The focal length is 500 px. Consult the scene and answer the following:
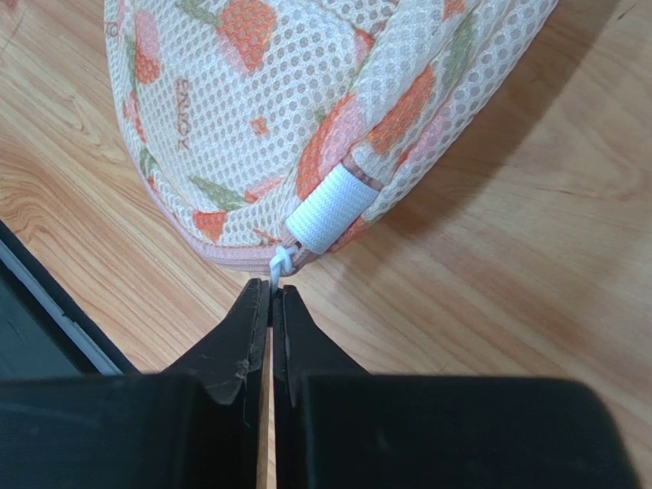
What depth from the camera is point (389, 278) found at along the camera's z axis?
0.545ft

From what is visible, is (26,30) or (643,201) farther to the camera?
(26,30)

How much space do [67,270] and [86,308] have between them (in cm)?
2.4

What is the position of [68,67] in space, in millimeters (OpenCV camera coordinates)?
(-131, -91, 238)

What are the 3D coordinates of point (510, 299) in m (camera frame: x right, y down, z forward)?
(0.053, 0.016, 0.150)

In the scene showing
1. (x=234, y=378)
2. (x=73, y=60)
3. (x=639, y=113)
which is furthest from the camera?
(x=73, y=60)

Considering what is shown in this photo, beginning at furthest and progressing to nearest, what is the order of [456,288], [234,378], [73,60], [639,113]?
[73,60] → [456,288] → [639,113] → [234,378]

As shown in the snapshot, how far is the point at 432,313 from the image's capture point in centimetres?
16.0

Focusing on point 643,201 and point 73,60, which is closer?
point 643,201

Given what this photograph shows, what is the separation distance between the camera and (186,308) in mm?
209

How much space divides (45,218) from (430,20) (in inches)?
8.97

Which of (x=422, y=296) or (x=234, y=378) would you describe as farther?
(x=422, y=296)

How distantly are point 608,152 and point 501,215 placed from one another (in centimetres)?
3.1

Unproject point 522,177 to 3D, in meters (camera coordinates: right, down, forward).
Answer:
(0.056, -0.019, 0.147)

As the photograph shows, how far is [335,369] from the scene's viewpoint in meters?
0.09

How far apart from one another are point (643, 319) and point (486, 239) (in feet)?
0.14

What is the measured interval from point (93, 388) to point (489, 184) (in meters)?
0.14

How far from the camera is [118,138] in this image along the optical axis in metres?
0.22

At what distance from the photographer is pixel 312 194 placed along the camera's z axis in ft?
0.41

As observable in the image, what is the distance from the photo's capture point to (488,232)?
0.498 feet

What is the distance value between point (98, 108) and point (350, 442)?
23.9cm

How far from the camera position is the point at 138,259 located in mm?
221

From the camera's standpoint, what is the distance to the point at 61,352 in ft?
0.82
